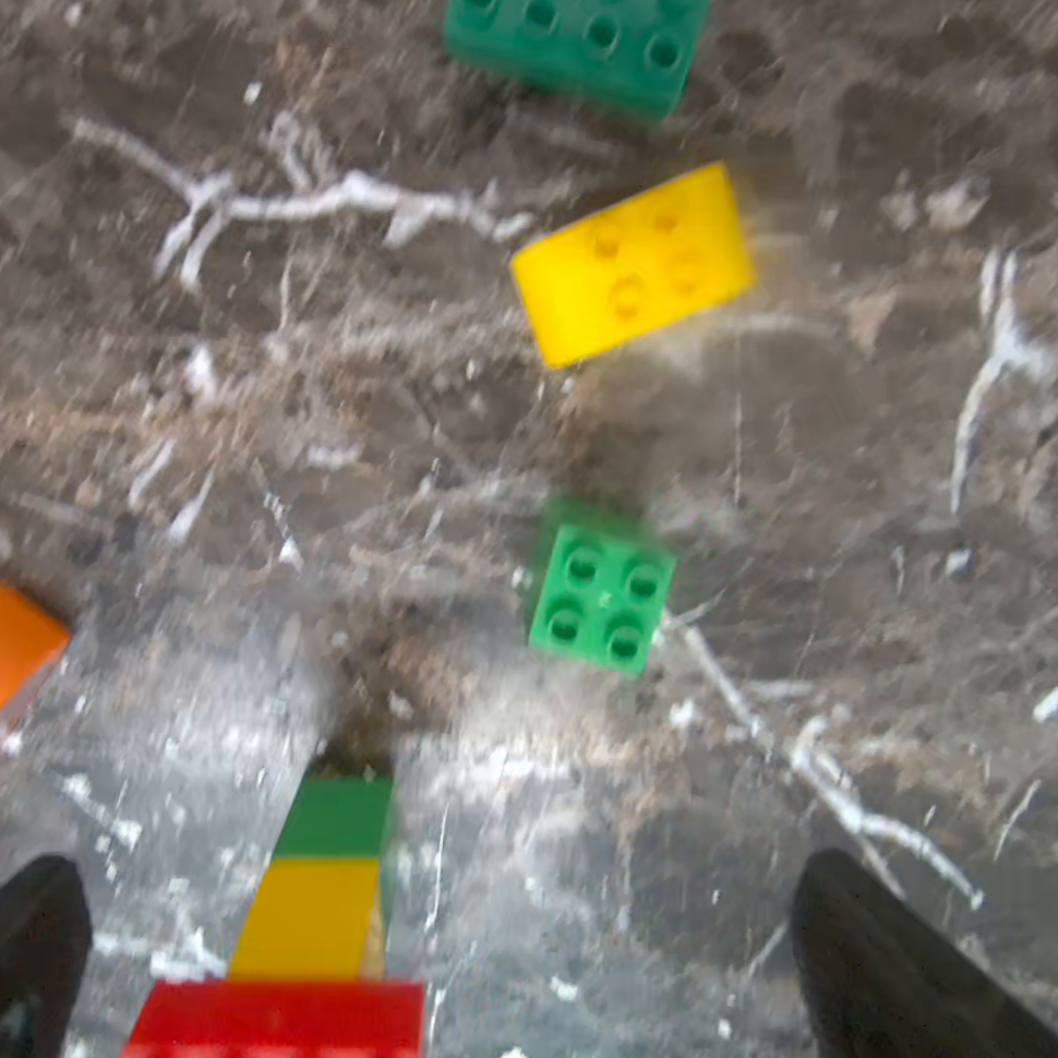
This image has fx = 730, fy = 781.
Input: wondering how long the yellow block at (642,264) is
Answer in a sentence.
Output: The longest side of the yellow block at (642,264) is approximately 2.3 inches.
